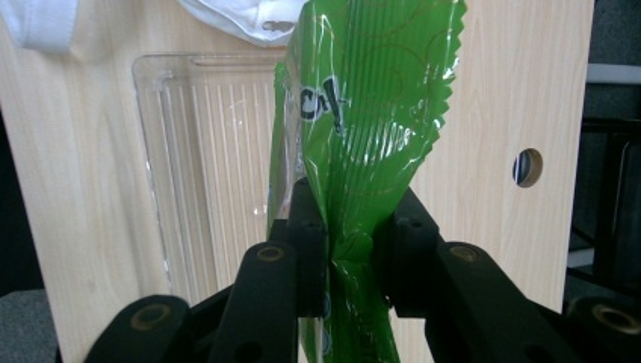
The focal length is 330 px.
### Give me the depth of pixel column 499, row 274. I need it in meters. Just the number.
0.065

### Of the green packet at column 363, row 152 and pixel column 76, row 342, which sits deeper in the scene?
pixel column 76, row 342

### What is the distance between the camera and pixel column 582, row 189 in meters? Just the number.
1.226

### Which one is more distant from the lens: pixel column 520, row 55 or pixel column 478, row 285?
pixel column 520, row 55

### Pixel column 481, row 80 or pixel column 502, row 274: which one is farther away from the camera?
pixel column 481, row 80

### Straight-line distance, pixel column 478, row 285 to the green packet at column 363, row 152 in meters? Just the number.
0.036

